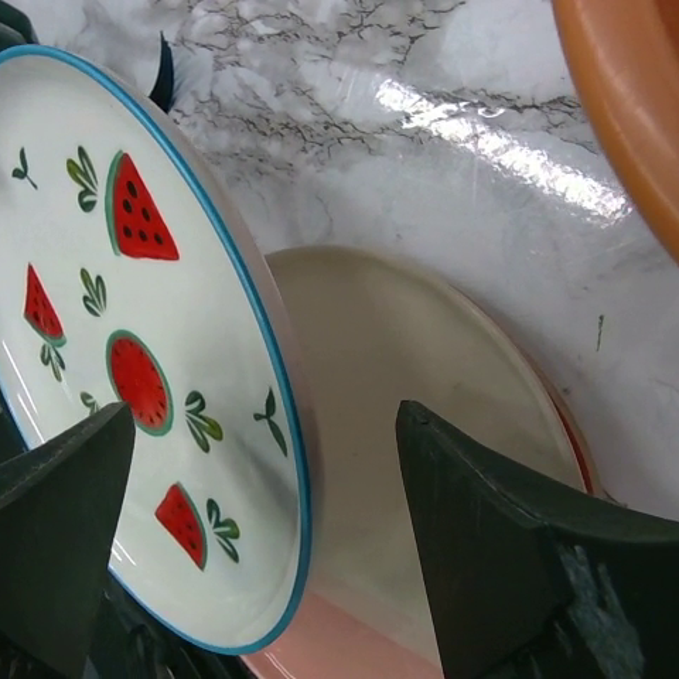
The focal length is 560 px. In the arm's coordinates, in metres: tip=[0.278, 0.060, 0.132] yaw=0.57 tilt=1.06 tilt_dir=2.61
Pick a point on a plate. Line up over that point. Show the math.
Plate: at (389, 335)
Where the gripper would land: (262, 415)
Error right in the image ≈ -0.002 m
Error up in the image ≈ 0.024 m
Image right, in the arm's axes = (cos(yaw), sin(yaw)) = (cos(0.57), sin(0.57)) = (0.842, 0.540)
Image up, in the arm's axes = (-sin(yaw), cos(yaw)) = (-0.540, 0.842)
Move = error right × image right + error up × image up = -0.002 × (0.842, 0.540) + 0.024 × (-0.540, 0.842) = (-0.015, 0.019) m
Target = tip + move = (0.278, 0.060) + (-0.015, 0.019) = (0.263, 0.079) m
Length of the move = √((-0.015)² + 0.019²) = 0.024 m
Lined up already (within 0.02 m)? 0.024 ≥ 0.02, so no
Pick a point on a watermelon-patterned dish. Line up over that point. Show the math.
Watermelon-patterned dish: at (122, 286)
Where the gripper would land: (262, 415)
Error right in the image ≈ -0.056 m
Error up in the image ≈ 0.039 m
Image right, in the arm's axes = (cos(yaw), sin(yaw)) = (cos(0.57), sin(0.57)) = (0.842, 0.540)
Image up, in the arm's axes = (-sin(yaw), cos(yaw)) = (-0.540, 0.842)
Move = error right × image right + error up × image up = -0.056 × (0.842, 0.540) + 0.039 × (-0.540, 0.842) = (-0.068, 0.003) m
Target = tip + move = (0.278, 0.060) + (-0.068, 0.003) = (0.210, 0.063) m
Length of the move = √((-0.068)² + 0.003²) = 0.068 m
Lined up already (within 0.02 m)? 0.068 ≥ 0.02, so no
